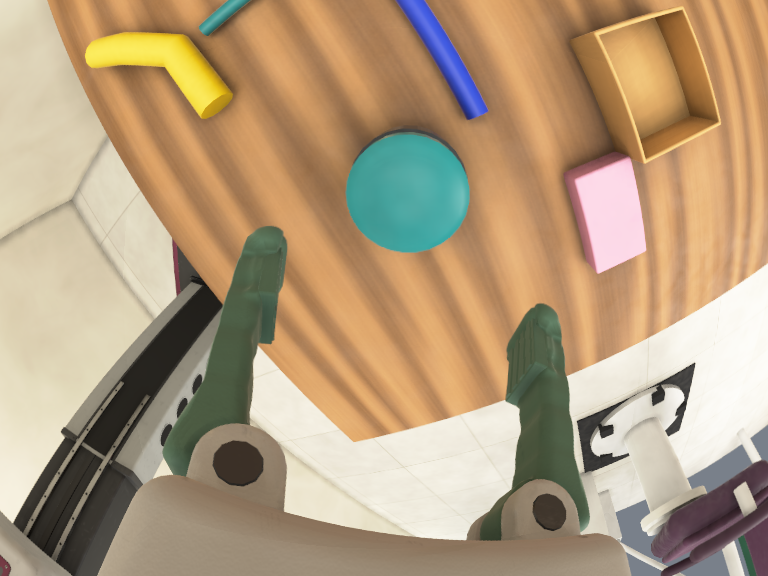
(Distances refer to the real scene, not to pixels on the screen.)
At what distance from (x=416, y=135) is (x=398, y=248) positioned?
6.2 cm

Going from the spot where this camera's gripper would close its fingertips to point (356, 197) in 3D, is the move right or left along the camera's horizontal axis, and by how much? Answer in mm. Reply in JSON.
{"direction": "left", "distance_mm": 24}

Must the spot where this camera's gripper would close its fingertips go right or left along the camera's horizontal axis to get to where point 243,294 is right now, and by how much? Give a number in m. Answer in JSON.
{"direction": "left", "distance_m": 0.051}

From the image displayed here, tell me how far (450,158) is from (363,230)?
0.200ft

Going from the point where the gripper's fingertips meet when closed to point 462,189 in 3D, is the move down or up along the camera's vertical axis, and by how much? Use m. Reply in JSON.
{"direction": "up", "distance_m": 0.053}

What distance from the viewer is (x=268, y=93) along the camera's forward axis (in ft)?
0.639

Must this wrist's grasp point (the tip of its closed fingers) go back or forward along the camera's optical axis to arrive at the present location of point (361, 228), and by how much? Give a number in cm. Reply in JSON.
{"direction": "forward", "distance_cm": 4.4}

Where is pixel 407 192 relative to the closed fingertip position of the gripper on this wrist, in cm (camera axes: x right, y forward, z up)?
(0.3, 2.9, 5.1)

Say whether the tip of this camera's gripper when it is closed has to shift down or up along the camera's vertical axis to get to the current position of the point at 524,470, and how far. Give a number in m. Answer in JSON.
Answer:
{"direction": "down", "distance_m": 0.048}

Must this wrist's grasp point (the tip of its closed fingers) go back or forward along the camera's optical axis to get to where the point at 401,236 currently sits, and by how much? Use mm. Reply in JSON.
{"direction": "forward", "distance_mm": 42}

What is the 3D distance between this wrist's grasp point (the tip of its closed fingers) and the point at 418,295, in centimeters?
13.5

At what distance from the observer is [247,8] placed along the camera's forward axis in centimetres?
16.0

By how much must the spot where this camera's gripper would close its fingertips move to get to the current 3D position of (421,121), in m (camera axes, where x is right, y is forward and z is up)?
(0.015, 0.064, 0.112)

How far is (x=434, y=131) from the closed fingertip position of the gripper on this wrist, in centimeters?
12.8

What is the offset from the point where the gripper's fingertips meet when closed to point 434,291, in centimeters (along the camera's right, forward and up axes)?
(3.1, 13.0, 0.0)

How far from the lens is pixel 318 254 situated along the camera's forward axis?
0.257m

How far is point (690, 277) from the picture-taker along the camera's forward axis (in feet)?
0.756

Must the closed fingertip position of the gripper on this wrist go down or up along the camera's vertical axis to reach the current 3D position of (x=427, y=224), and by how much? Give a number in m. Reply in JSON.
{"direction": "up", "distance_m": 0.036}

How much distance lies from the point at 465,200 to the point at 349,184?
0.201ft

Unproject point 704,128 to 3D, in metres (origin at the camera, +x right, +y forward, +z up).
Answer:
(0.225, 0.135, 0.112)
